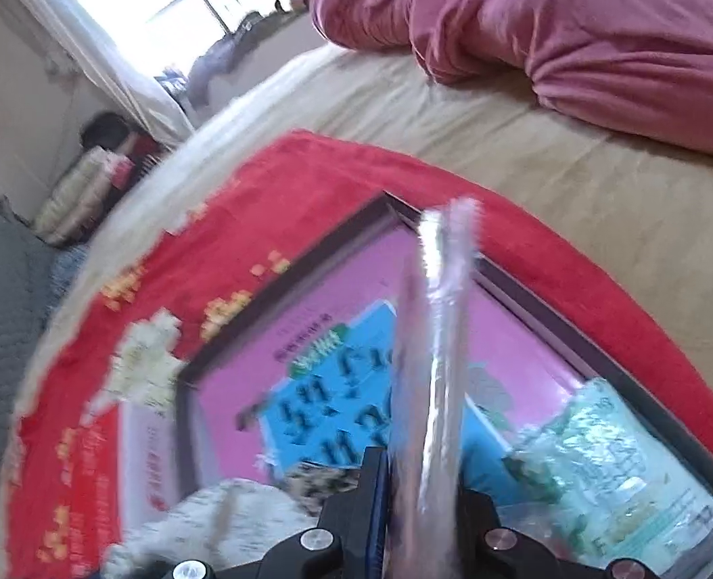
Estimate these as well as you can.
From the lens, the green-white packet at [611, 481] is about 0.107 meters away.
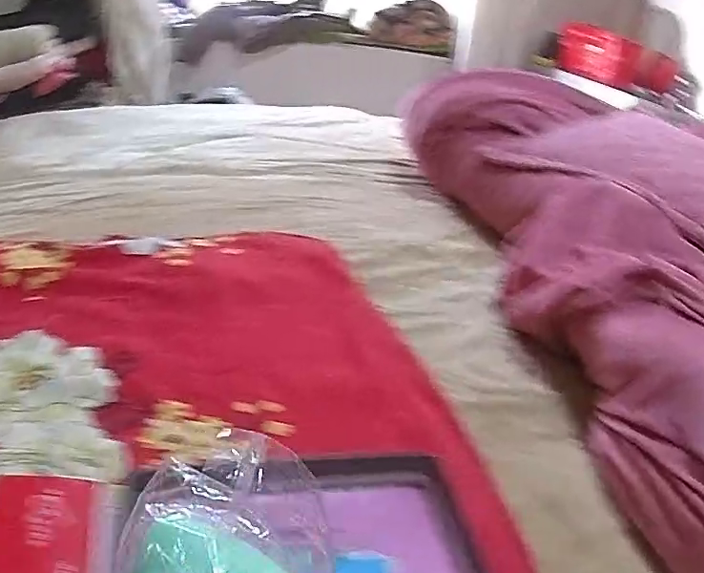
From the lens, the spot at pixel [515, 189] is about 0.881 meters away.
